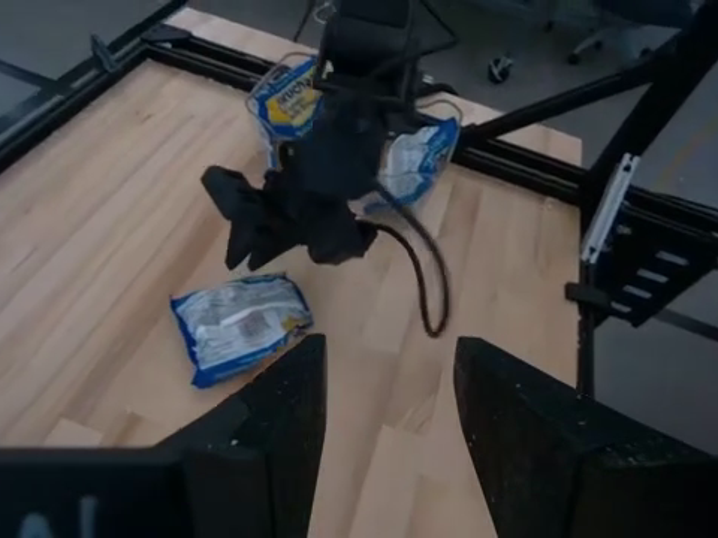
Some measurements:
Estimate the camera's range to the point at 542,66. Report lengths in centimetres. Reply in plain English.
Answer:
From the viewpoint of this photo, the point at 542,66 is 295.2 centimetres away.
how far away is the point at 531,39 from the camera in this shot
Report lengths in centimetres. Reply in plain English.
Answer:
The camera sees the point at 531,39 at a depth of 314.0 centimetres.
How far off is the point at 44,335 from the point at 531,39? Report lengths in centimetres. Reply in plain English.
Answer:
Measured in 3D, the distance from the point at 531,39 to the point at 44,335 is 340.2 centimetres.
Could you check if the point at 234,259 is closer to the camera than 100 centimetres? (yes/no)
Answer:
Yes
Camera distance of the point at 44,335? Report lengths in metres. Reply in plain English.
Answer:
Along the camera's viewing axis, the point at 44,335 is 0.467 metres out.
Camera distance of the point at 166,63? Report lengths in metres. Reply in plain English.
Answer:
From the lens, the point at 166,63 is about 0.777 metres away.
